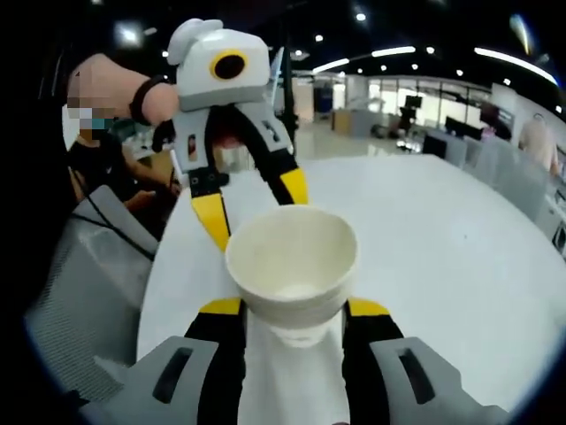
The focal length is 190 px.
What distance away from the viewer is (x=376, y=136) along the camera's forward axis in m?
4.591

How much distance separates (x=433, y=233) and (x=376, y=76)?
6.283m

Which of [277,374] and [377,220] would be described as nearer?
[277,374]

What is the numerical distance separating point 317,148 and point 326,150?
0.857 ft

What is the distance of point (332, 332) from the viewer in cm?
17.2

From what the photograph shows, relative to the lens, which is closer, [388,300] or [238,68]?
[238,68]

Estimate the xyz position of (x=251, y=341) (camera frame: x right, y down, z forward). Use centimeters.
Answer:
(-4.4, 13.4, 16.5)

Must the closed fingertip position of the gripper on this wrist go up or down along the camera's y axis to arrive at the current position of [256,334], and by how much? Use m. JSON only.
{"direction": "down", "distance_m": 0.074}

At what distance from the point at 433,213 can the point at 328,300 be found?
1.369 ft

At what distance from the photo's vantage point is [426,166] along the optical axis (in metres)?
0.642

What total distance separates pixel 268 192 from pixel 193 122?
0.322 meters

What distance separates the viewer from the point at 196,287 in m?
0.223

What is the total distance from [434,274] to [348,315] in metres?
0.232

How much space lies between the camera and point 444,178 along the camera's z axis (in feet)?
1.756

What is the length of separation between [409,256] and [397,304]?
96 mm

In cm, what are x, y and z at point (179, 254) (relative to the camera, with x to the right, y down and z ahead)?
(-19.5, 6.7, 27.6)

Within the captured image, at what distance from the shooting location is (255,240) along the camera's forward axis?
0.120 metres

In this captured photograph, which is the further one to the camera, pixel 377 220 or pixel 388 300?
pixel 377 220

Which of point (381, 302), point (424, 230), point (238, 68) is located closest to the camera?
point (238, 68)

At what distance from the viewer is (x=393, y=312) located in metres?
0.182

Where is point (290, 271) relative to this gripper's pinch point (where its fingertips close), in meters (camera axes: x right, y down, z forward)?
(-0.013, -0.014, 0.006)

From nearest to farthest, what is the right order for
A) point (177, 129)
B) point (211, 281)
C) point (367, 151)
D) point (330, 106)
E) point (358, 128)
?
point (177, 129)
point (211, 281)
point (367, 151)
point (358, 128)
point (330, 106)

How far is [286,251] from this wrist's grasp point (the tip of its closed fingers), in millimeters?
34

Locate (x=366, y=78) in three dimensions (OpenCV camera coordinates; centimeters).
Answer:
(232.0, -430.3, 438.4)

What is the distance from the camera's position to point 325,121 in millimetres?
5333

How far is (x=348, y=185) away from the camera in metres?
0.468

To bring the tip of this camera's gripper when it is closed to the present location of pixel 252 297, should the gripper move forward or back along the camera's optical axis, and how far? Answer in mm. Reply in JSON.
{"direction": "back", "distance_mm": 50}
